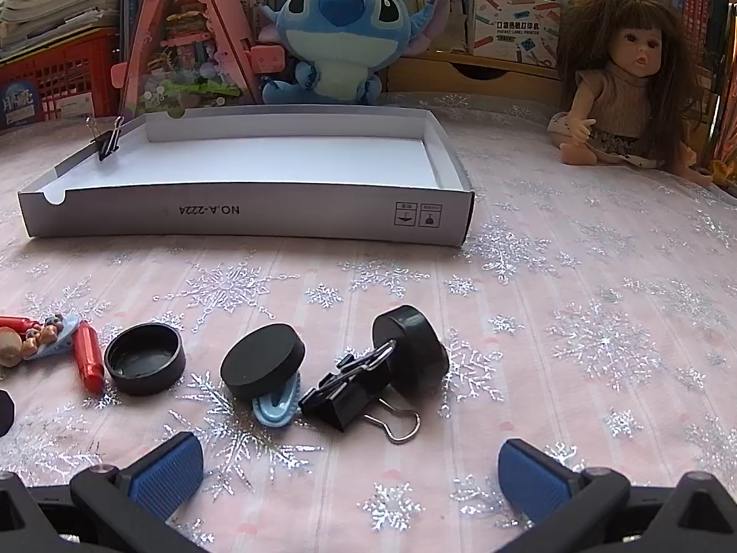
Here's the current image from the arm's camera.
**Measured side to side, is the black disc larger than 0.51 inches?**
Yes

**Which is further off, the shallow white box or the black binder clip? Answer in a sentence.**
The black binder clip is the more distant one.

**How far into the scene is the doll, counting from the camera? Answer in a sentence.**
Its depth is about 16.5 inches.

